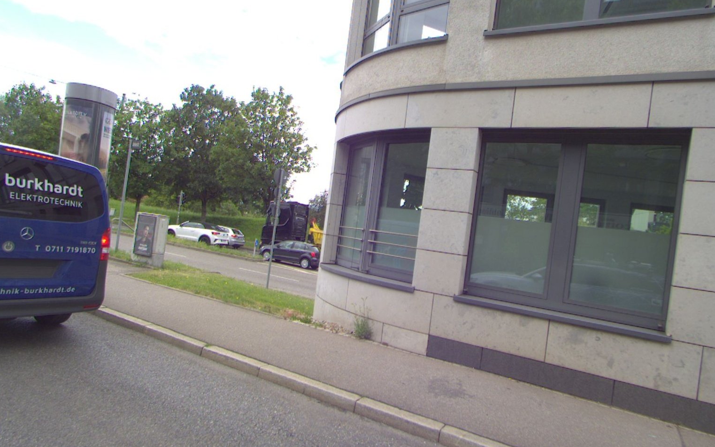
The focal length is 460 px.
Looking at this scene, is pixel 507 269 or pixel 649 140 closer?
pixel 649 140

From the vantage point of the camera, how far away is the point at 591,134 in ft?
16.8

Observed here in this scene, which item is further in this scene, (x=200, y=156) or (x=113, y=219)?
(x=200, y=156)

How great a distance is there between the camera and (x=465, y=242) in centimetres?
561

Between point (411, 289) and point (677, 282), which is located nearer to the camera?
point (677, 282)

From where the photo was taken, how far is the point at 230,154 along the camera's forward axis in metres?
32.0

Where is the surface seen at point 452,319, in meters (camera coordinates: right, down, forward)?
(1.15, 1.11, 5.60)

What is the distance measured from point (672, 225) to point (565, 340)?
1557 mm

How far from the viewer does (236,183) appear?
33.9 meters

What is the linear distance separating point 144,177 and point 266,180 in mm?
12208

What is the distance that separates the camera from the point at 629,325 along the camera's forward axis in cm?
487

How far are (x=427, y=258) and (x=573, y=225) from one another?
1710mm

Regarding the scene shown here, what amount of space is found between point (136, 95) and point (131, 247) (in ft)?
104

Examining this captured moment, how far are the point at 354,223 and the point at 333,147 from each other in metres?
1.33

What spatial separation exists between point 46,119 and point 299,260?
31.9m

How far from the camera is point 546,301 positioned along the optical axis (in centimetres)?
530

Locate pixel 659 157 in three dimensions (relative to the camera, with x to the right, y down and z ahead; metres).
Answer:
(4.14, -0.87, 6.42)

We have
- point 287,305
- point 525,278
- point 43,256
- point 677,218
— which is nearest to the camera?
point 43,256

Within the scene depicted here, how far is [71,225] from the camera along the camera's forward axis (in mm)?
4518

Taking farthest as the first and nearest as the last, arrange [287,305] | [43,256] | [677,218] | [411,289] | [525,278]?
[287,305]
[411,289]
[525,278]
[677,218]
[43,256]

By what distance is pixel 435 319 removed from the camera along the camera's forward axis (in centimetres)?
572

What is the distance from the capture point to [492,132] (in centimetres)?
568

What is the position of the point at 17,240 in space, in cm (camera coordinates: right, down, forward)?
(-304, 15, 409)
